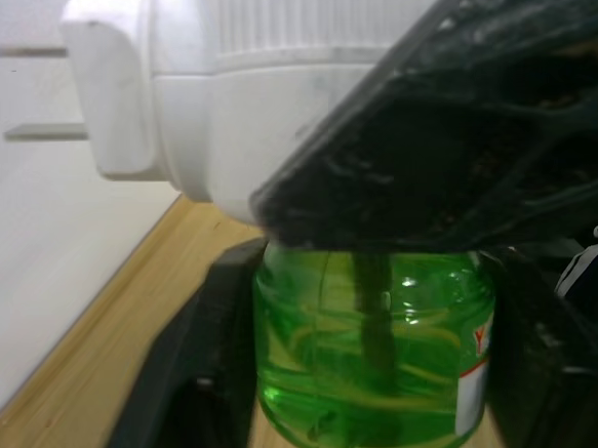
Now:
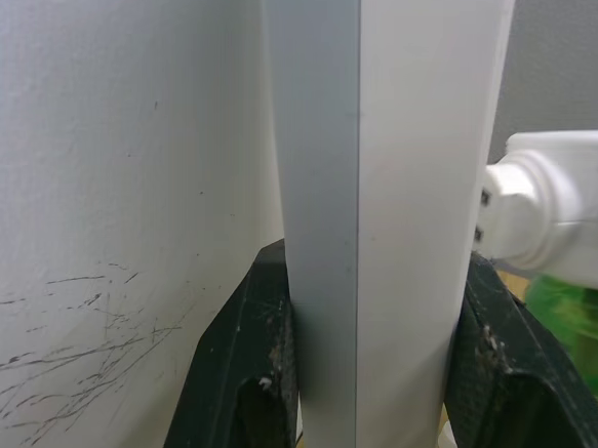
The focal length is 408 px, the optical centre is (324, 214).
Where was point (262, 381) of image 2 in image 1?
moved
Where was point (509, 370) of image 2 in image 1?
on the gripper
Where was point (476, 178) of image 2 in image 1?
moved
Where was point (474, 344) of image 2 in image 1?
on the gripper
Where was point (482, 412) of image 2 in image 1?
on the gripper
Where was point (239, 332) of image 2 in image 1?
on the gripper
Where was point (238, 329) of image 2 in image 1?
on the gripper
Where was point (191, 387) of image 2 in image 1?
on the gripper
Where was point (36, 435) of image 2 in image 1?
out of view
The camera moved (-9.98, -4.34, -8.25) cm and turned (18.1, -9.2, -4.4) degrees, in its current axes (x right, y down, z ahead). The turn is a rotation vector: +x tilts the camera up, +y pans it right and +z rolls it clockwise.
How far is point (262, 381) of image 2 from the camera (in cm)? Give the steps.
Same point in image 1: it moved, so can't triangulate
Depth: about 5.7 cm
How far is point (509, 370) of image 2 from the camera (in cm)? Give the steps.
Same point in image 1: it moves with the camera, so can't triangulate
Depth: about 5.7 cm
